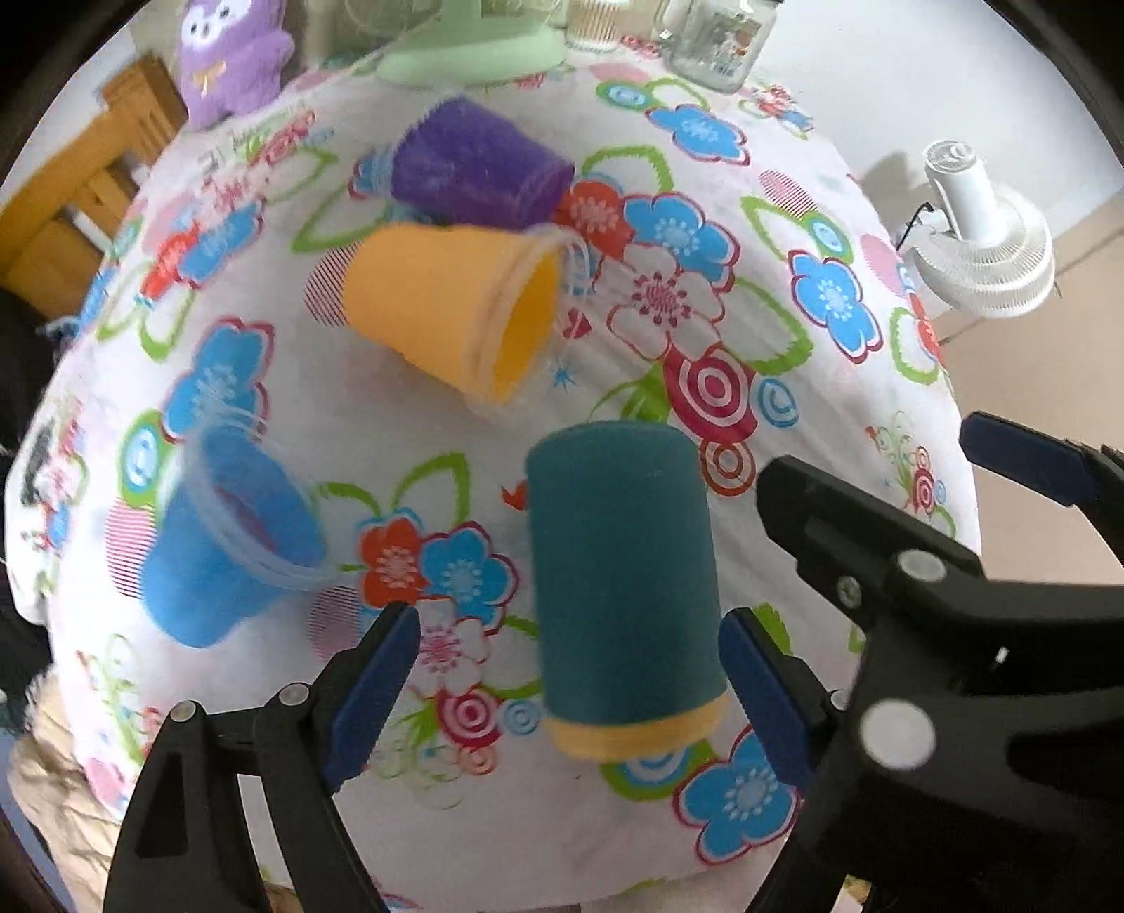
Moving rightward in the image from the purple cup @ 466,166, is the gripper heading toward or away from the blue cup @ 239,540?
A. toward B. away from
B. away from
To swap the dark teal cup @ 626,578 and the blue cup @ 239,540, which way should someone at the camera slide the dark teal cup @ 626,578, right or left?
A. left B. right
A. left
If a function returns true when its first argument is nearer the camera, does `check(the purple cup @ 466,166, the blue cup @ 239,540)` return true?
A. no B. yes
A. no
If the two were slid sideways, each keeping its distance from the camera, until they overlapped in the picture, which of the blue cup @ 239,540 or the purple cup @ 466,166 would be on top?
A. the blue cup B. the purple cup
A. the blue cup
